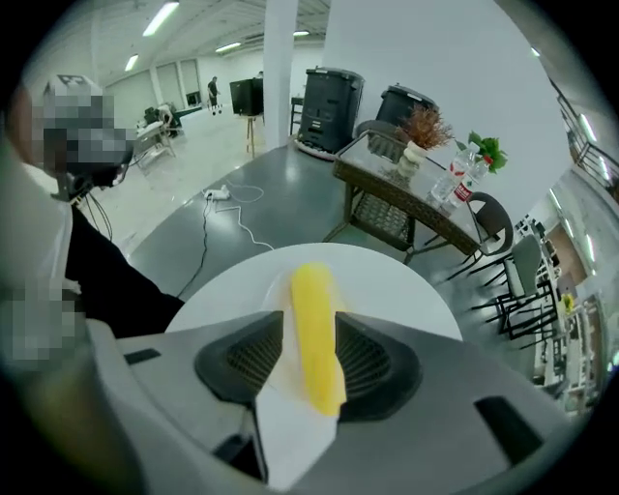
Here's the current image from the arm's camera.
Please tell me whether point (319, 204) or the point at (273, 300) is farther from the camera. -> point (319, 204)
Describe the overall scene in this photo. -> A gripper with dark jaws is around a long yellow object, with a round white surface beyond it. Behind that is a large, bright indoor space with white walls and ceiling lights. A woven table, several chairs and large black containers stand in the background.
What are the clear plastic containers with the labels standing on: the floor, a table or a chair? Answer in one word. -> Table
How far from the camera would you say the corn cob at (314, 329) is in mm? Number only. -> 134
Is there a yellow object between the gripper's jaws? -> Yes, a long yellow object is between the two dark jaws.
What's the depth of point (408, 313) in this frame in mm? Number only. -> 191
